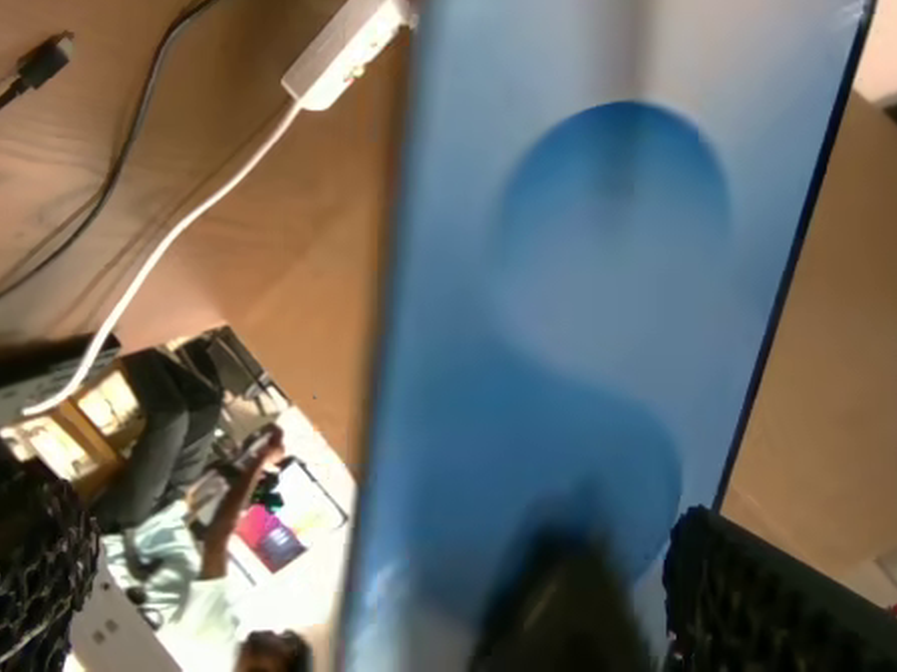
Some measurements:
<question>Which way in the image would the connector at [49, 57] need to slide to cover the phone, left or right?</question>
<answer>right</answer>
<question>If the camera focused exactly on the connector, would the phone be blurred because it lies in front of the focus or behind the focus?</question>
<answer>in front of the focus</answer>
<question>A curtain drawn sideways across the camera's view hides the phone sooner than the connector. Was it drawn from the left or right?</question>
<answer>right</answer>
<question>With one ping from a sonar on the camera, would it pick up the echo off the connector after the one off the phone?</question>
<answer>yes</answer>
